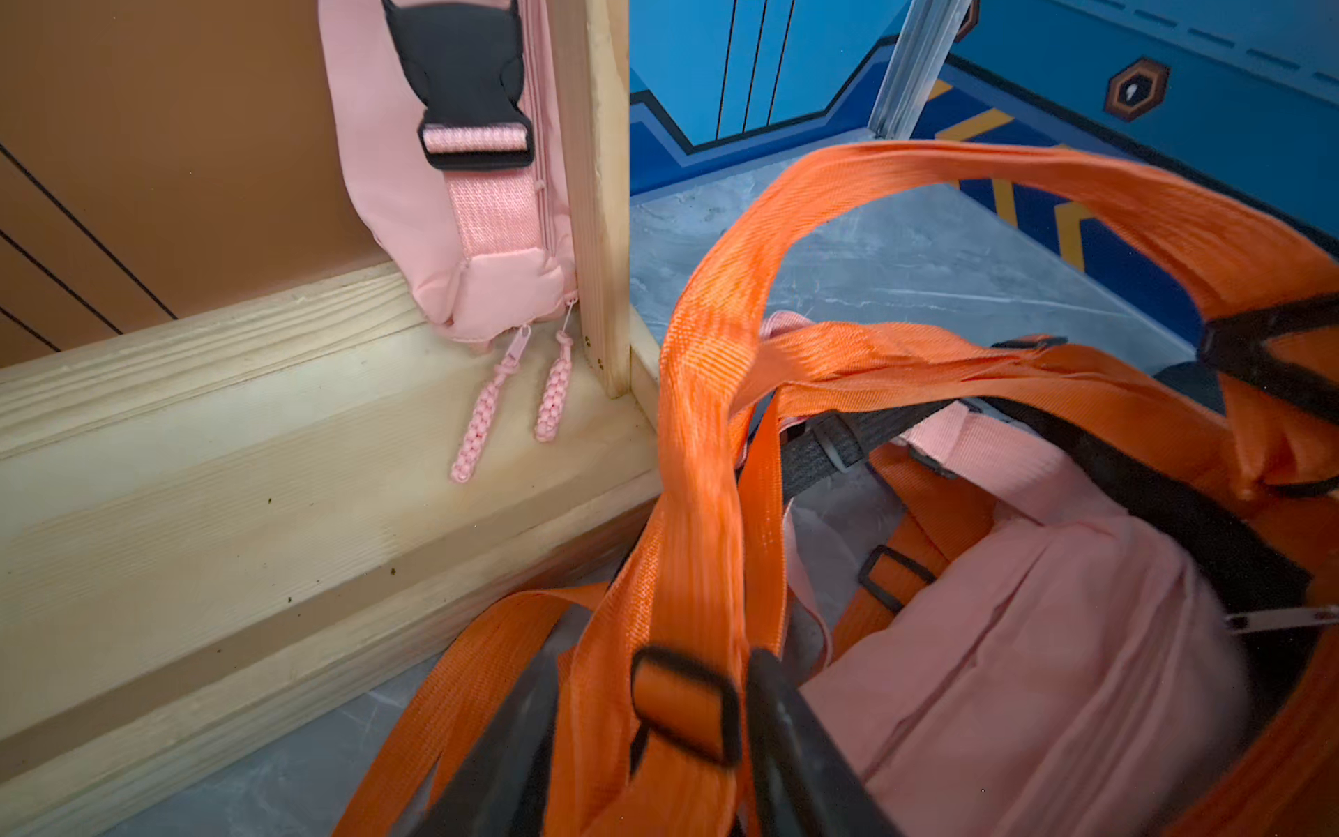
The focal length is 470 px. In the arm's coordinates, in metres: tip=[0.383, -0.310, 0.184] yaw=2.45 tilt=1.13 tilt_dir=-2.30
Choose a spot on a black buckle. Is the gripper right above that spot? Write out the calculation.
Black buckle: pixel (463, 79)
Spot straight below the gripper: (630, 745)
Gap right in the image ≈ -0.072 m
Gap up in the image ≈ 0.173 m
Image right, in the arm's axes = (cos(yaw), sin(yaw)) = (cos(2.45), sin(2.45)) = (-0.770, 0.638)
Image up, in the arm's axes = (-sin(yaw), cos(yaw)) = (-0.638, -0.770)
Move = gap right * image right + gap up * image up = -0.072 * (-0.770, 0.638) + 0.173 * (-0.638, -0.770) = (-0.055, -0.179) m
Goal = tip + move = (0.383, -0.310) + (-0.055, -0.179) = (0.328, -0.489) m
Distance to move = sqrt((-0.055)^2 + (-0.179)^2) = 0.187 m
Lined up (within 0.02 m)? 0.187 >= 0.02, so no
